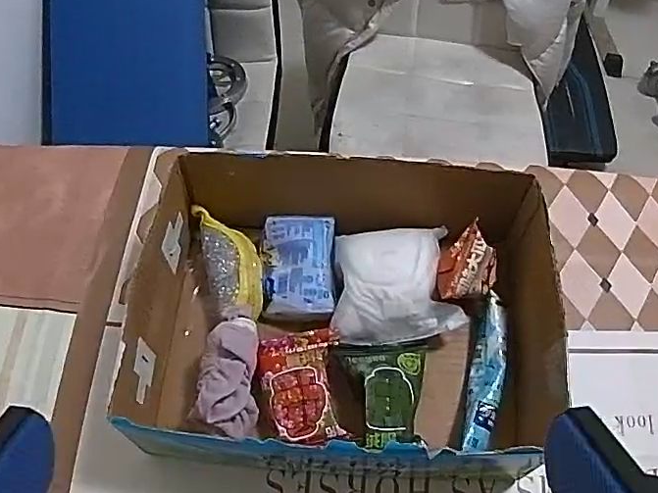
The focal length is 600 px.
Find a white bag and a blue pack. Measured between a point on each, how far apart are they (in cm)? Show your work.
White bag: at (384, 281), depth ≈ 51.3 cm
Blue pack: at (296, 267), depth ≈ 54.5 cm
Gap across the image ≈ 7.7 cm
Depth gap = 54.5 − 51.3 = 3.2 cm
Straight-line distance = √(gap across the image² + depth gap²) = √(7.7² + 3.2²) = 8.3 cm
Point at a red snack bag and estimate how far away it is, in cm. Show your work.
Pixel: (296, 389)
Opposite edges: (259, 395), (330, 385)
Apparent span = √((330 − 259)² + (395 − 385)²) = 72 px
True span ≈ 6.0 cm
Depth = focal length × true span / apparent span = 600 × 6.0 / 72 = 50.0 cm
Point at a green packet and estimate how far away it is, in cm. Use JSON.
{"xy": [389, 394], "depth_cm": 46.6}
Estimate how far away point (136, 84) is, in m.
1.019
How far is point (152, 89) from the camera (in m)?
1.022
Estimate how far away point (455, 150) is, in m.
1.064
